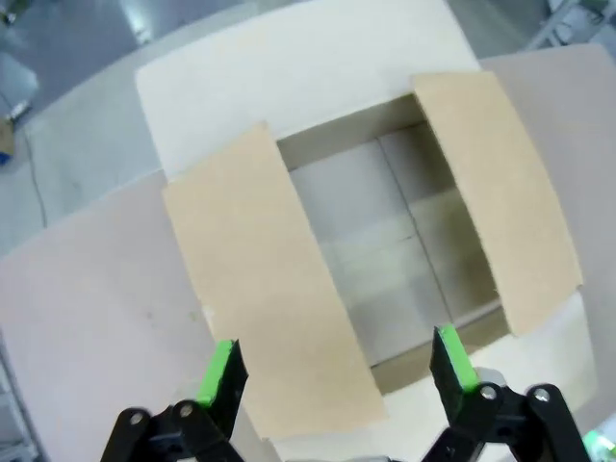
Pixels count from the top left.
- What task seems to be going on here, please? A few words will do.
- Opening or closing box flaps
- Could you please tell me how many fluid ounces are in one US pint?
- There are 16 US fluid ounces in one US pint.
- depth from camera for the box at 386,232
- about 391 millimeters
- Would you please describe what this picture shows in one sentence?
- Two black gripper fingers with green tips are positioned over an empty, open cardboard box with its flaps spread out.
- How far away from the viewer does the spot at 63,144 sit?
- about 1404 millimeters
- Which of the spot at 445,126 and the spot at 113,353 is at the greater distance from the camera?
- the spot at 113,353
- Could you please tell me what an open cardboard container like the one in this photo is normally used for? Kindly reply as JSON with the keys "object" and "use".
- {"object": "cardboard box", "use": "storing, packing or shipping items"}
